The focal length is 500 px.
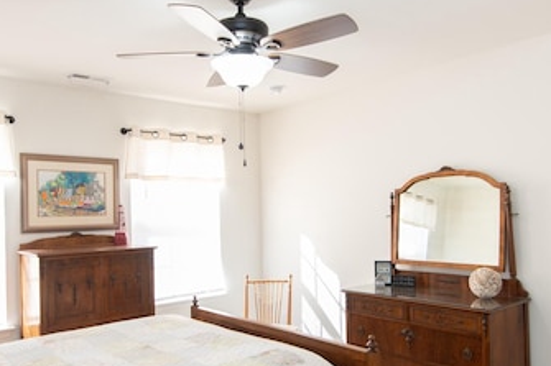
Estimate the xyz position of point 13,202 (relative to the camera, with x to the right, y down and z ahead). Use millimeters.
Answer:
(-1980, 156, 3781)

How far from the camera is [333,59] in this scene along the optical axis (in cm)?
355

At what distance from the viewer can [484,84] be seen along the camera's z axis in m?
3.50

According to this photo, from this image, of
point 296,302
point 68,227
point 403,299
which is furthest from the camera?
point 296,302

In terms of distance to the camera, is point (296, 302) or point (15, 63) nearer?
point (15, 63)

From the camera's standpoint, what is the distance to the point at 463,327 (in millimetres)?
2957

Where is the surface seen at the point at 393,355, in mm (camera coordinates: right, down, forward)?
(793, 1163, 3319)

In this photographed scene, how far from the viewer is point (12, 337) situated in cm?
368

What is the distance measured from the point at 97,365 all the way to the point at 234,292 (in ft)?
9.53

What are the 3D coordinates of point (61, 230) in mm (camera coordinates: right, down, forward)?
(-1709, 387, 3983)

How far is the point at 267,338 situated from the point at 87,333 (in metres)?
1.00

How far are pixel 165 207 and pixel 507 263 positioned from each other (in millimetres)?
2889

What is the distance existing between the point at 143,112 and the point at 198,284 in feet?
5.53

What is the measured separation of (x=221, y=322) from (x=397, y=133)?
2095 millimetres

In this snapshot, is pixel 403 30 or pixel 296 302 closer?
pixel 403 30

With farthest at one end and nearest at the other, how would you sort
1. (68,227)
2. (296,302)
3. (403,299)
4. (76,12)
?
(296,302) > (68,227) > (403,299) > (76,12)

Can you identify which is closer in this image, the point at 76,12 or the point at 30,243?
the point at 76,12

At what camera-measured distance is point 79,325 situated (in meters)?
3.55

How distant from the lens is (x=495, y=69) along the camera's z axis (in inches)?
135

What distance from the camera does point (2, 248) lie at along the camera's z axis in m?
3.71

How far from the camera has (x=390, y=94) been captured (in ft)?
13.5

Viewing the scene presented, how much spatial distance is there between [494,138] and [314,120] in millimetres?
1736

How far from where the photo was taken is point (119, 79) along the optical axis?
13.0ft
